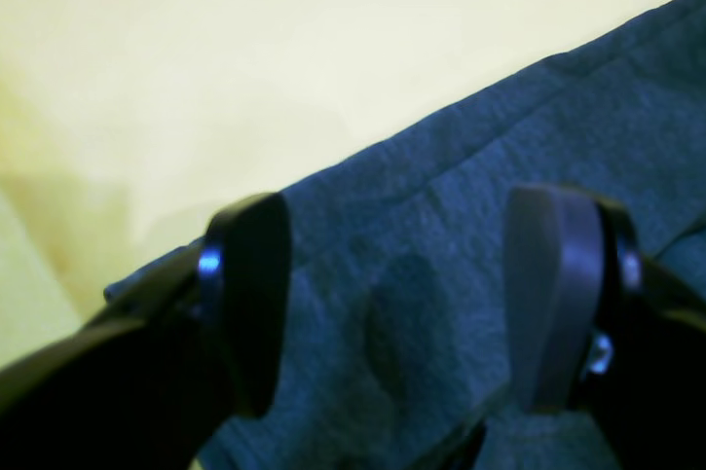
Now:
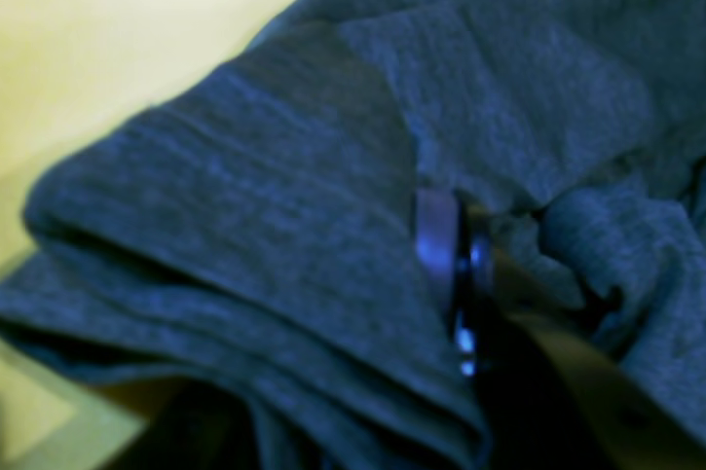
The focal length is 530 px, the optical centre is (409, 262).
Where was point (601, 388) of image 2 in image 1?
on the gripper
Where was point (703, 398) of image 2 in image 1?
out of view
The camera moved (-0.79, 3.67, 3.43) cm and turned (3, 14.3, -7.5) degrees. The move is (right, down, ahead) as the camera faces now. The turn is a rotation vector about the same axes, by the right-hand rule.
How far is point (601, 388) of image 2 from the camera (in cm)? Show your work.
Same point in image 1: it moves with the camera, so can't triangulate
Estimated depth ~ 7.3 cm
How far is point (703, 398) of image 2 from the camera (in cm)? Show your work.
Same point in image 1: out of view, so can't triangulate
Estimated depth ~ 15.2 cm
